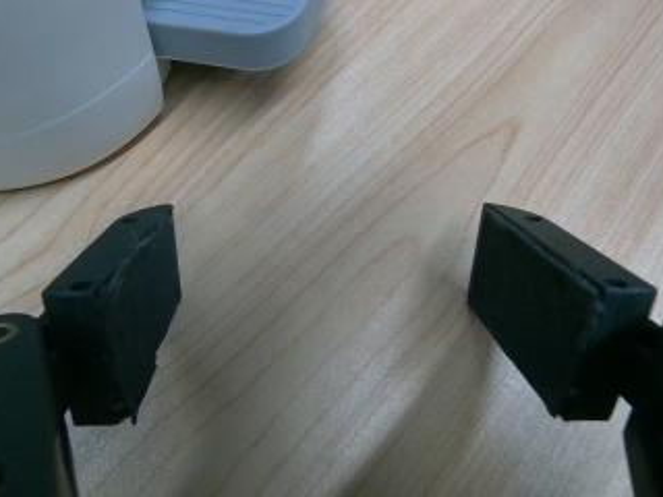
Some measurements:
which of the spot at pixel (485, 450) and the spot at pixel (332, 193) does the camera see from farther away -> The spot at pixel (332, 193)
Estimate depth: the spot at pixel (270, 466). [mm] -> 90 millimetres
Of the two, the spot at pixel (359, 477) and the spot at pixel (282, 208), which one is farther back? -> The spot at pixel (282, 208)
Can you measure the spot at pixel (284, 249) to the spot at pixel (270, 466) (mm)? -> 49 millimetres
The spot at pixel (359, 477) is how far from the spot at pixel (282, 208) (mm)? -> 64 millimetres
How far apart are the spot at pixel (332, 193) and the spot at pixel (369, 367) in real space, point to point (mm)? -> 45 millimetres
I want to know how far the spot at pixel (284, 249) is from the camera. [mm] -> 110 millimetres
